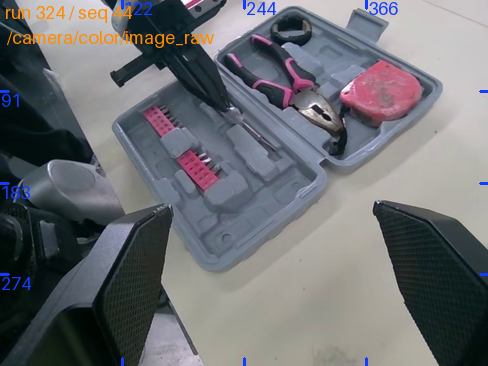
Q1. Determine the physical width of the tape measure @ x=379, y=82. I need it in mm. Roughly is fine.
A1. 59

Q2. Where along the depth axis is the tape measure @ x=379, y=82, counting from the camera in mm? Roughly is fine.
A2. 263

